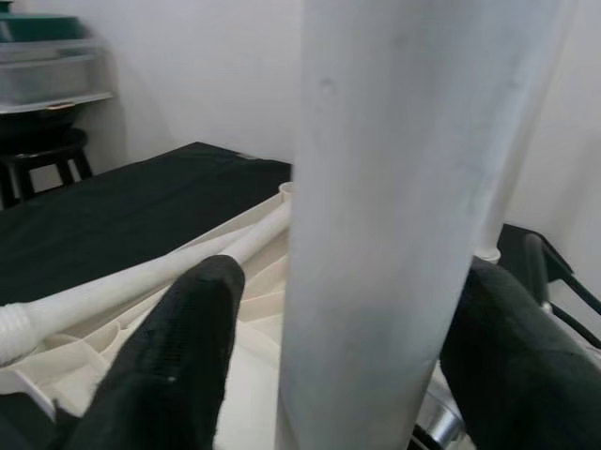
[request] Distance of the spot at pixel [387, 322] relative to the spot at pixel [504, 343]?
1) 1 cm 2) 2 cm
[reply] 2)
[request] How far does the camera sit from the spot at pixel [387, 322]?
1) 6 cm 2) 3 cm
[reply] 1)
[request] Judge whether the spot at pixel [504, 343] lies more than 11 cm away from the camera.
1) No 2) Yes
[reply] 1)
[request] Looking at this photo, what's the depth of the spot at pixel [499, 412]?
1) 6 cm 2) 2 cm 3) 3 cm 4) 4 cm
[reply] 1)
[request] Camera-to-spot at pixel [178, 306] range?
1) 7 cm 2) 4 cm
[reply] 1)
